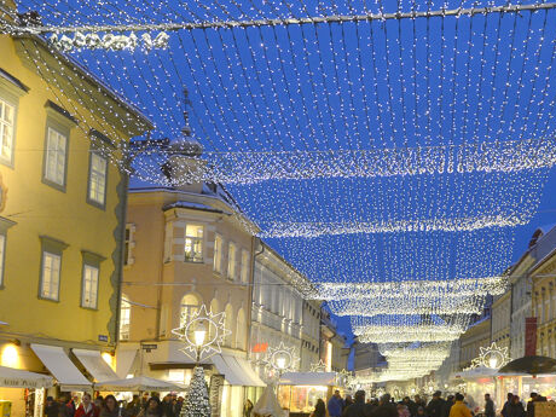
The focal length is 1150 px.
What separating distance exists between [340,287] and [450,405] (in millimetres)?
19424

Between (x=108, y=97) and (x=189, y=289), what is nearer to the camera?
(x=108, y=97)

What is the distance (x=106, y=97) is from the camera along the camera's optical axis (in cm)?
3866

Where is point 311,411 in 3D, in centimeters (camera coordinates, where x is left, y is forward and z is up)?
(-168, 5810, -1014)

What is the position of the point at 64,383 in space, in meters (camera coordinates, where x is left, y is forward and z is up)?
(6.00, 33.08, -4.93)

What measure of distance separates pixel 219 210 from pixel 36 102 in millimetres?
19137

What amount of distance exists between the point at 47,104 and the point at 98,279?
7246mm

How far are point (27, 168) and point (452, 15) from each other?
21782 mm

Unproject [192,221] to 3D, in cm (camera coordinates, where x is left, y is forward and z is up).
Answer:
(373, 5096, -57)

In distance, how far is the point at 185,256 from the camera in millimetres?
50376

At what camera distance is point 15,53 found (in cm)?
3215

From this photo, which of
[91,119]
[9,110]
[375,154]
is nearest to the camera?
[375,154]

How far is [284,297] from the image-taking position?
73.5 metres

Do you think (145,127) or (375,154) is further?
(145,127)

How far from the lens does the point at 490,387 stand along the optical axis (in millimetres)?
75585

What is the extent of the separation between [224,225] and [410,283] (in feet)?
29.6

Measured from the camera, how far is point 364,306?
223ft

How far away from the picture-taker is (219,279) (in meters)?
51.7

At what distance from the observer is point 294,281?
249ft

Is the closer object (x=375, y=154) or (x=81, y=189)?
(x=375, y=154)

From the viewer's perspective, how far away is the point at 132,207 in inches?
2017

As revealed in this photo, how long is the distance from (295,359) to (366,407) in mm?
54062

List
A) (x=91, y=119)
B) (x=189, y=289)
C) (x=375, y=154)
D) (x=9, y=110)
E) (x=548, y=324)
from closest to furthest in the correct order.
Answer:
(x=375, y=154) < (x=9, y=110) < (x=91, y=119) < (x=189, y=289) < (x=548, y=324)
